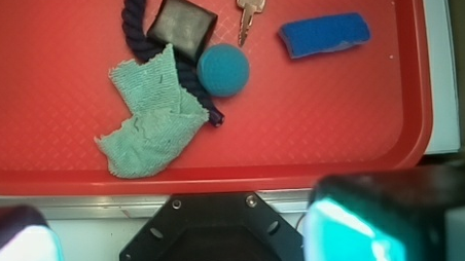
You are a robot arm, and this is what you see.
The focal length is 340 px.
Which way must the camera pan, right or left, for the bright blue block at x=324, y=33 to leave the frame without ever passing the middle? Left.
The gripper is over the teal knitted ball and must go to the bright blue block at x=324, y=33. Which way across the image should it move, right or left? Right.
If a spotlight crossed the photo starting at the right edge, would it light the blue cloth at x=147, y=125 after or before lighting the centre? After.
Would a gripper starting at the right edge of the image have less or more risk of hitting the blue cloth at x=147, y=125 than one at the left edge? Less.
